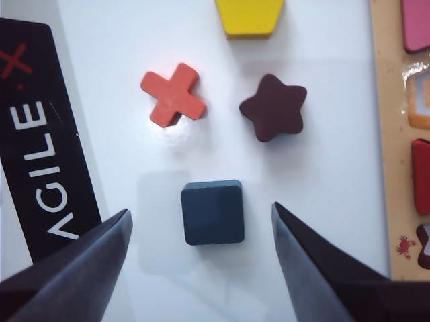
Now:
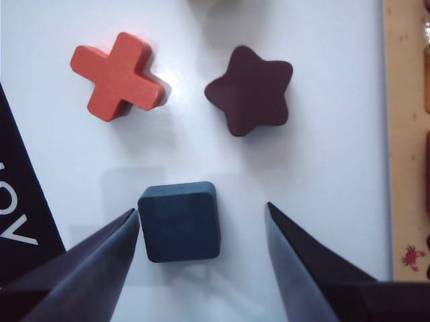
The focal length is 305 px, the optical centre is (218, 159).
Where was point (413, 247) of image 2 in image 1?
[405, 237]
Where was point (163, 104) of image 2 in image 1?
[205, 116]
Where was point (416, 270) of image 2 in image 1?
[409, 257]
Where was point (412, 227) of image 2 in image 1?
[404, 220]
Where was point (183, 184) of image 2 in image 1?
[216, 182]
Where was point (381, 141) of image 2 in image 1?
[376, 150]
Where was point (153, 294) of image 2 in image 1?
[185, 279]
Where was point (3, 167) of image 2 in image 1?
[58, 170]
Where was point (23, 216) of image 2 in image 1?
[70, 214]
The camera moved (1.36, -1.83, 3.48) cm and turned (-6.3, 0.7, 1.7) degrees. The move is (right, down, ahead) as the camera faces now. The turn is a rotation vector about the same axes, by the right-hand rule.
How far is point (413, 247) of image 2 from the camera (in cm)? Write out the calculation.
Same point in image 1: (405, 237)
Lens distortion: small
Corrected for the turn = (405, 237) rotated by (6.3, -0.7, -1.7) degrees = (398, 196)
Disparity in y = 196 − 247 = -51 px
Pixels from centre = 196 − 159 = 37 px
Depth = (focal length × move down − pixels from centre × move ahead) ÷ disparity = (305 × (-1.83) − 37 × 3.48) ÷ (-51) = (-558.15 − 128.76) ÷ (-51) = -686.91 ÷ (-51) = 13.5 cm
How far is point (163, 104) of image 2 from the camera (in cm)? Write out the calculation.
Same point in image 1: (205, 116)
Lens distortion: small
Corrected for the turn = (205, 116) rotated by (6.3, -0.7, -1.7) degrees = (199, 82)
Disparity in x = 199 − 163 = 36 px
Pixels from centre = 199 − 218 = -19 px
Depth = (focal length × move right − pixels from centre × move ahead) ÷ disparity = (305 × 1.36 − (-19) × 3.48) ÷ 36 = (414.8 − (-66.12)) ÷ 36 = 480.92 ÷ 36 = 13.4 cm
